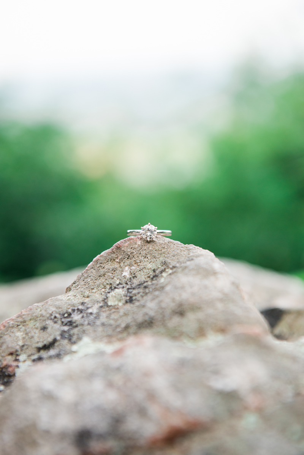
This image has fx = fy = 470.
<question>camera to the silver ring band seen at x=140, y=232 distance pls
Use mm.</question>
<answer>195 millimeters.</answer>
